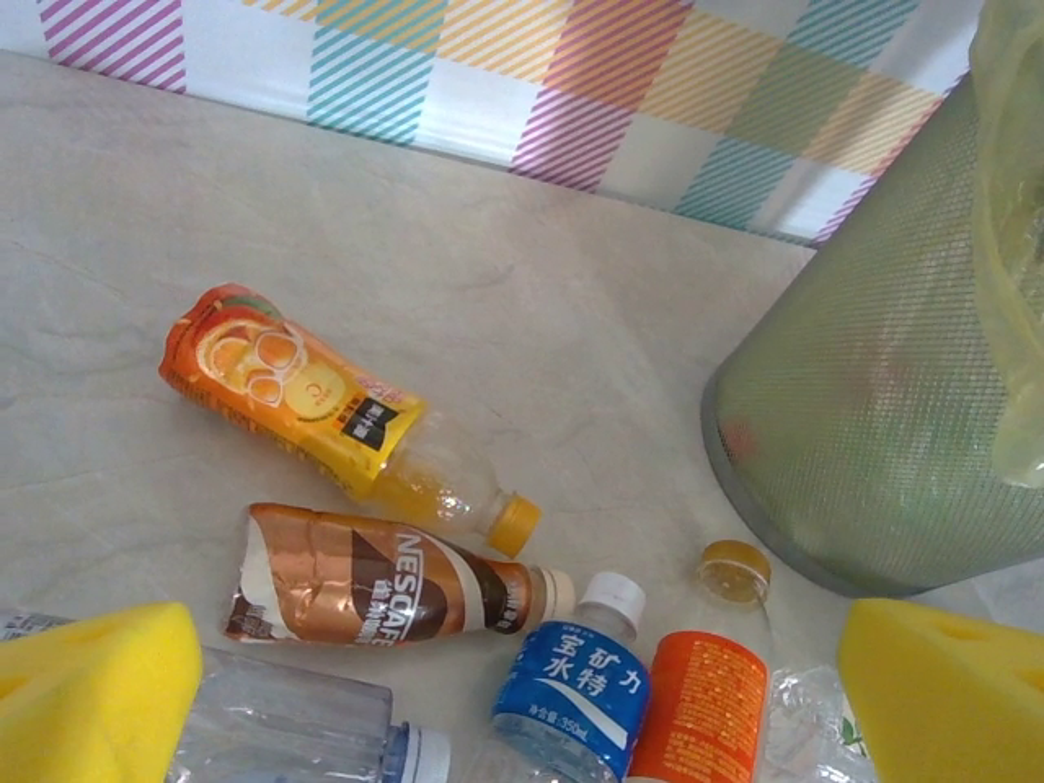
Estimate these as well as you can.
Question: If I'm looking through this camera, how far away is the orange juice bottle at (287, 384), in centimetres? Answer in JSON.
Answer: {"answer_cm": 30.9}

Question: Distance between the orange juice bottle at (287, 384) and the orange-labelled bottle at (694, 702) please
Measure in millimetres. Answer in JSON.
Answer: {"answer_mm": 240}

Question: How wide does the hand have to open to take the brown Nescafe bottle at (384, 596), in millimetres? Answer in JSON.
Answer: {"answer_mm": 50}

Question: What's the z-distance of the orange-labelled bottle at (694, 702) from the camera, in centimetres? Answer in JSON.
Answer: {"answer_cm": 28.8}

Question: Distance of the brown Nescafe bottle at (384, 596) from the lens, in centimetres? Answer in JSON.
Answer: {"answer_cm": 26.9}

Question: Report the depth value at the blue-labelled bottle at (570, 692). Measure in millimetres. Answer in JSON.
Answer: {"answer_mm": 265}

